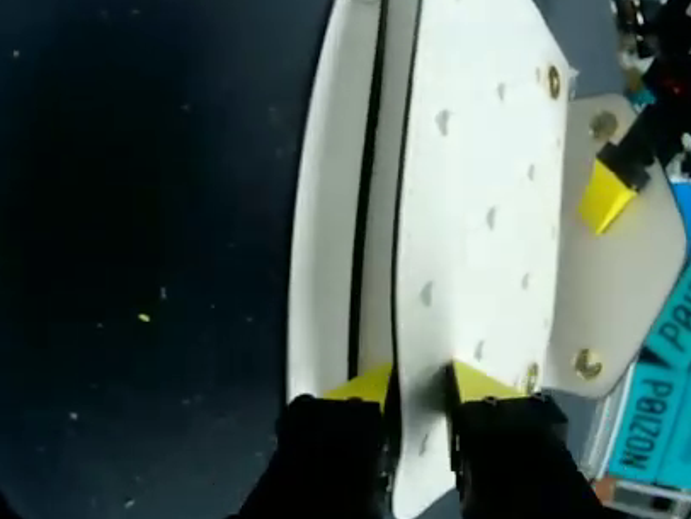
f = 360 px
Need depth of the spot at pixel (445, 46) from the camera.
around 97 mm
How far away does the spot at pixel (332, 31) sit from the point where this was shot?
around 124 mm
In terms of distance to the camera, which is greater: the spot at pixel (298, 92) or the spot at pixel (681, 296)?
the spot at pixel (681, 296)
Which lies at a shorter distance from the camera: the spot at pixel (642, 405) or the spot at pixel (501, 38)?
the spot at pixel (501, 38)
